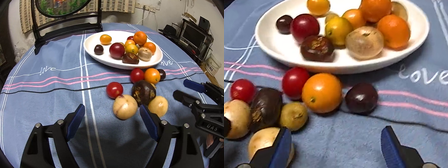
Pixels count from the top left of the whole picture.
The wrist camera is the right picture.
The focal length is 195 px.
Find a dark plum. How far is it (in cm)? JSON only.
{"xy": [361, 97], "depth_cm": 17.3}
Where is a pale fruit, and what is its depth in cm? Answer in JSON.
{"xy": [262, 139], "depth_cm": 13.2}
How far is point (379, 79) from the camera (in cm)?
21.0
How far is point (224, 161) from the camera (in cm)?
14.9
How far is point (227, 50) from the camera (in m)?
0.285
